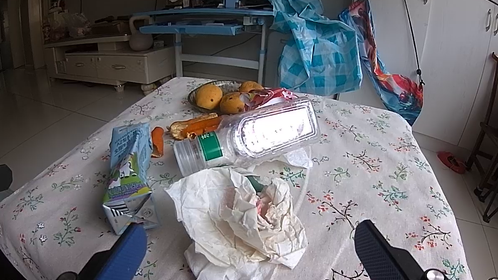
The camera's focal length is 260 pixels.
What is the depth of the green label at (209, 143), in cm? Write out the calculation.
Real size ≈ 2.9 cm
Edge pixels: (206, 133), (214, 158)
Size in pixels = √((214 - 206)² + (158 - 133)²) = 26 px
Depth = focal length · real size / size in pixels = 260 · 2.9 / 26 = 29.0 cm
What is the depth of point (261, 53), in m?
1.36
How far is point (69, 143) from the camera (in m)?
1.15
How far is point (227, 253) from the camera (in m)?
0.19
